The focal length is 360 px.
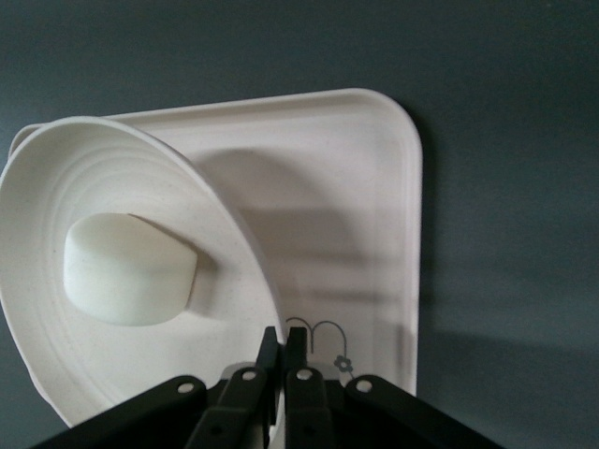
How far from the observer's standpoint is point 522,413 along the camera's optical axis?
17.5cm

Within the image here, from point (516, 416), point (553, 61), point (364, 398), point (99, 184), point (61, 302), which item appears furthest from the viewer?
point (61, 302)

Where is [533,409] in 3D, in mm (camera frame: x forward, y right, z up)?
(173, 112, -89)

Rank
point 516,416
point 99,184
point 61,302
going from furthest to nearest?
point 61,302
point 99,184
point 516,416

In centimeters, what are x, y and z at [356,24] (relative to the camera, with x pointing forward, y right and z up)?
(18.4, 2.8, 10.3)

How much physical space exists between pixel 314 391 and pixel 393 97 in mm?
141

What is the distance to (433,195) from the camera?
17.9 centimetres

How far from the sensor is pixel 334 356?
8.08 inches

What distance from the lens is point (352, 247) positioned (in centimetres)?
19.4

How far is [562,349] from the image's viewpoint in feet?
0.54

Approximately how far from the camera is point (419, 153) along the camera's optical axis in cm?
17.1

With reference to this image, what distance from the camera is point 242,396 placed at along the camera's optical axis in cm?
10.9

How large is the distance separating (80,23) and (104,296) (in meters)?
0.20

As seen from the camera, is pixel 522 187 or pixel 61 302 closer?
pixel 522 187

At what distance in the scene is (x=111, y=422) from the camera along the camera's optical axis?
0.320ft

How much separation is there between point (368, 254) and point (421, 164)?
5.3 cm

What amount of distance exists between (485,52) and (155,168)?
0.17 m

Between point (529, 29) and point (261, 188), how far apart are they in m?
0.15

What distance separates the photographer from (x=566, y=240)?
161 mm

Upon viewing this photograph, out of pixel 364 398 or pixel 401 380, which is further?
pixel 401 380

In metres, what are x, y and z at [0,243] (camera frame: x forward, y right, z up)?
(0.207, -0.174, -0.010)

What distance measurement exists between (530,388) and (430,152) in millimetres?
124
